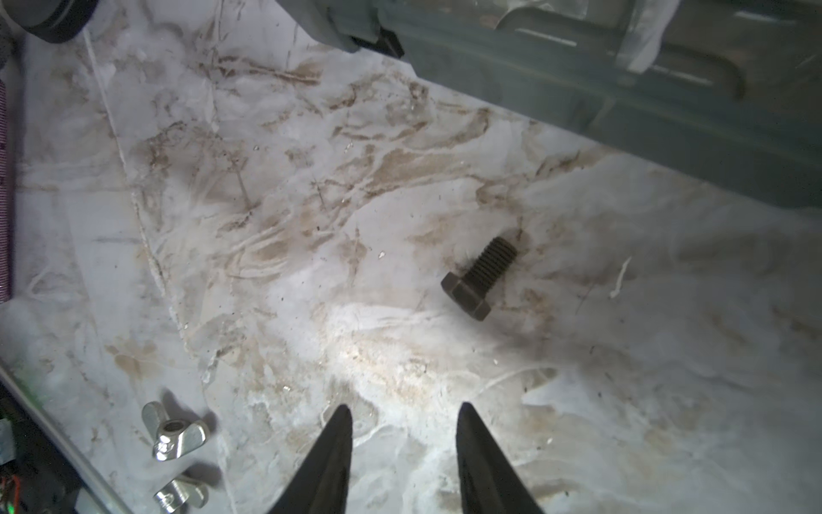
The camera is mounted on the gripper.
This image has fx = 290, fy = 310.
The sideways and vertical offset from the gripper's axis to the box located at column 579, row 75 is 2.0 inches right and 3.7 inches up.
The distance between the lens and the box located at column 579, row 75 is 3.3 inches.
